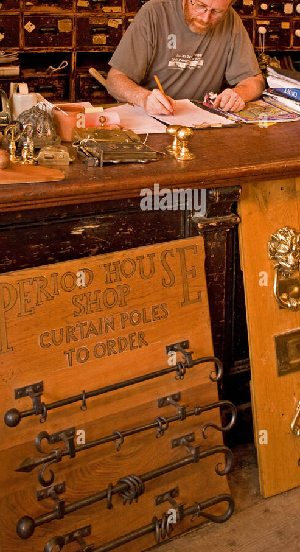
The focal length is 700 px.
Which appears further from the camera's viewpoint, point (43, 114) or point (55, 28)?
point (55, 28)

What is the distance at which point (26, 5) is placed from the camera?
3.99m

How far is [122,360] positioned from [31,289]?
284mm

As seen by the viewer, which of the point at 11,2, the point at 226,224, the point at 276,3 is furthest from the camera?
the point at 276,3

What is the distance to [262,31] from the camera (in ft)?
15.9

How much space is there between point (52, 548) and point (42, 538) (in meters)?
0.08

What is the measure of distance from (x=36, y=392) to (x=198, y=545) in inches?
23.7

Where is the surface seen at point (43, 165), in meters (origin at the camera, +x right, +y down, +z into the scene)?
(-0.25, -0.26, 1.66)

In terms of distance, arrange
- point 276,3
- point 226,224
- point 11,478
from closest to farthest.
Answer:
point 11,478, point 226,224, point 276,3

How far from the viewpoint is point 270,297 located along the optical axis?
193 centimetres

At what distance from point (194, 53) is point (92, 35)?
4.92ft

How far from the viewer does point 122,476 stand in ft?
5.56

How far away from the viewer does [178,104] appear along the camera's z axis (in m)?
2.49

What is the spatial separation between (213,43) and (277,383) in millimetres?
1652

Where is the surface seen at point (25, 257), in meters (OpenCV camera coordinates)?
(-0.29, -0.04, 1.63)

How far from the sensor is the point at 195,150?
1.91m

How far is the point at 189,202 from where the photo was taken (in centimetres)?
180

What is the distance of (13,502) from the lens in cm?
155

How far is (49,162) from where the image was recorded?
5.47 feet

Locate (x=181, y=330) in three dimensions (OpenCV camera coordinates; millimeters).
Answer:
(80, 137, 1765)

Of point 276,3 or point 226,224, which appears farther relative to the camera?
point 276,3

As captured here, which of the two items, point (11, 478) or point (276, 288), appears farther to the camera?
point (276, 288)

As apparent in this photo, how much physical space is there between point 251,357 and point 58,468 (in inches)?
23.8
